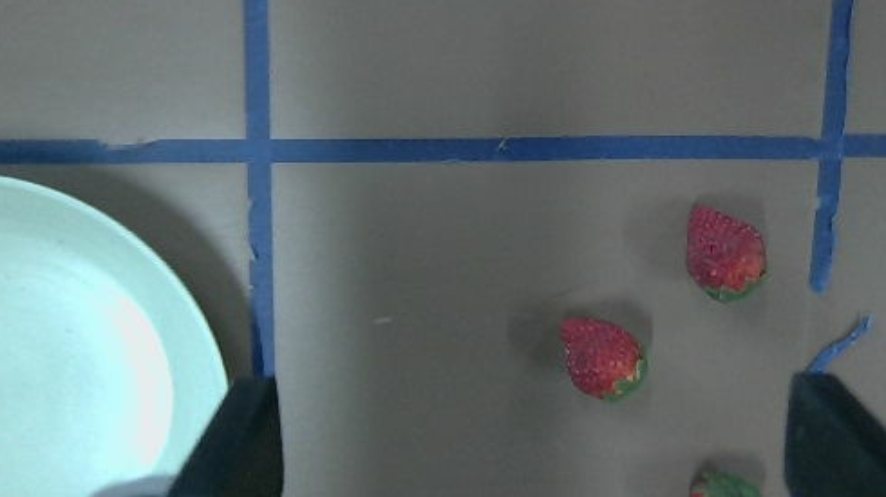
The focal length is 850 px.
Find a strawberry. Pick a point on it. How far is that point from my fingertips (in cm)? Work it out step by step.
Where the fingertips would meet: at (531, 399), depth ≈ 15.9 cm
Strawberry: at (727, 246), depth ≈ 33.5 cm
Forward = object depth − fingertip depth = 33.5 − 15.9 = 17.6 cm
Right of the fingertips ≈ 9.0 cm
Down from the fingertips ≈ -1.8 cm
Distance = √(forward² + right² + down²) = √(17.6² + 9.0² + (-1.8)²) = 19.8 cm
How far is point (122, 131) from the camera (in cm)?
34.1
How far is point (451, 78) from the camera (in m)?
0.34
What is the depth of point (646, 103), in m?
0.35
